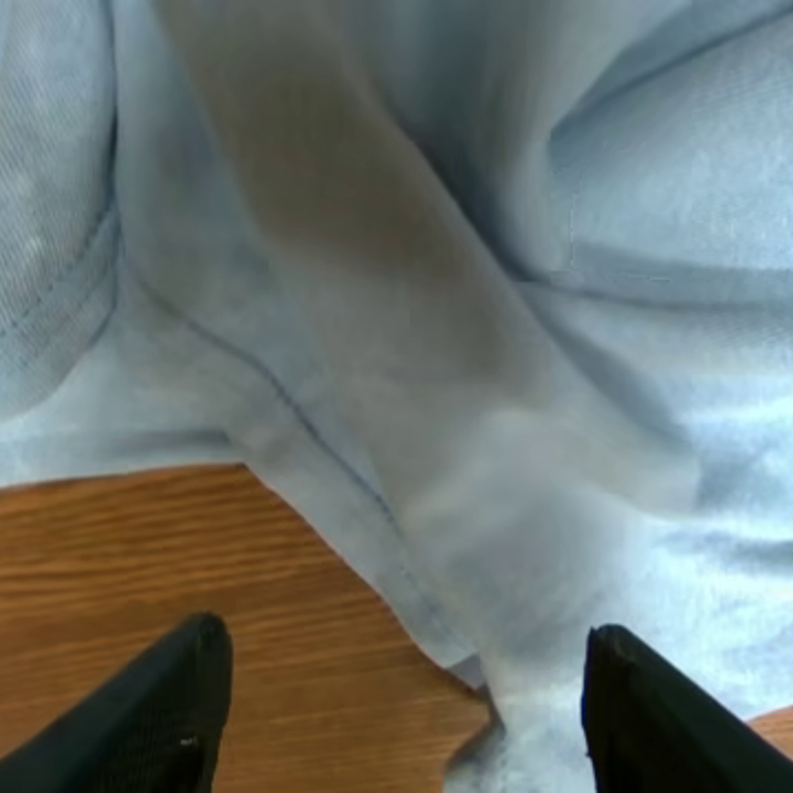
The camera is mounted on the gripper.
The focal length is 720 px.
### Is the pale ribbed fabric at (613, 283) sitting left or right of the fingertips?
right

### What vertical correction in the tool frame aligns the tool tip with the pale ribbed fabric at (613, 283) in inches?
1.2 up

